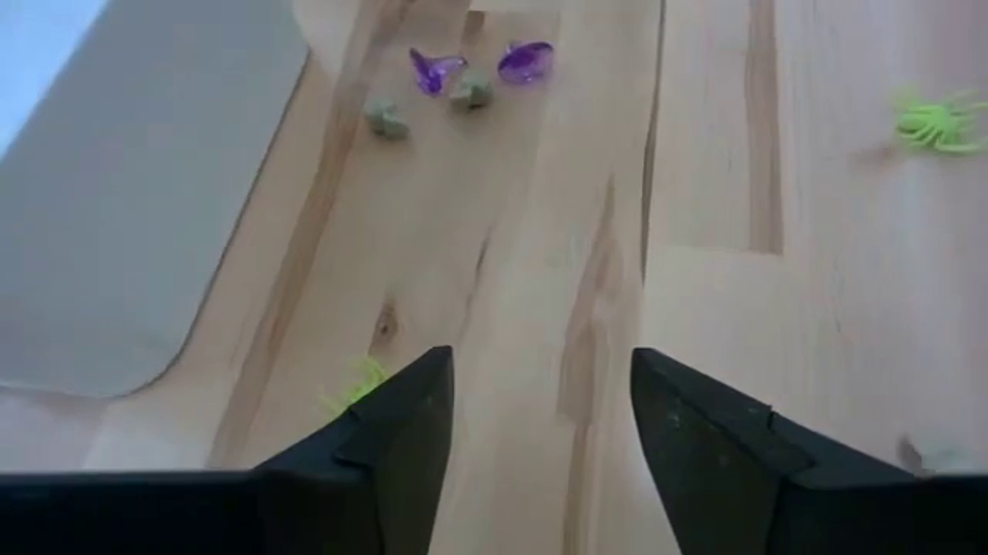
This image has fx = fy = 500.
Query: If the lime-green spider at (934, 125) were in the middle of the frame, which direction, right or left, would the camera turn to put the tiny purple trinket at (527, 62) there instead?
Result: left
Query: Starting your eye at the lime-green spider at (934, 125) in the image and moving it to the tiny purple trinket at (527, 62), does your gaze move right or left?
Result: left
